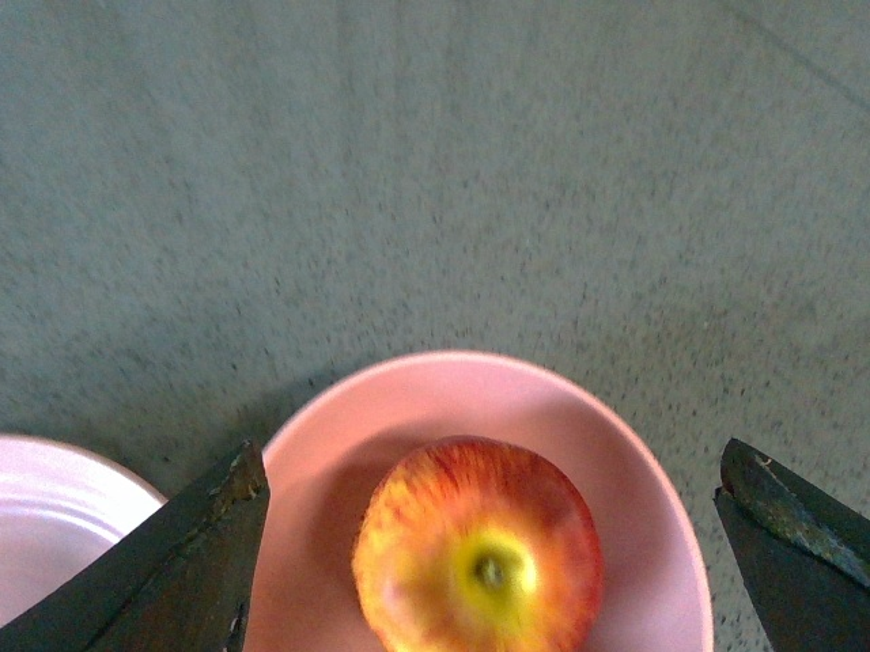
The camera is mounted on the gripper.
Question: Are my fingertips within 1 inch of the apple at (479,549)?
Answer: No

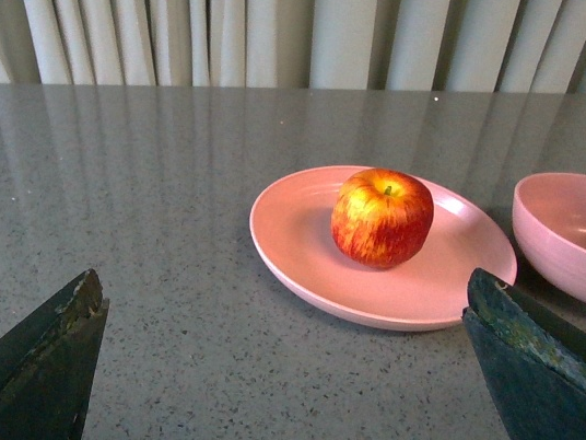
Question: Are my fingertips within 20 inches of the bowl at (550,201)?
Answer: Yes

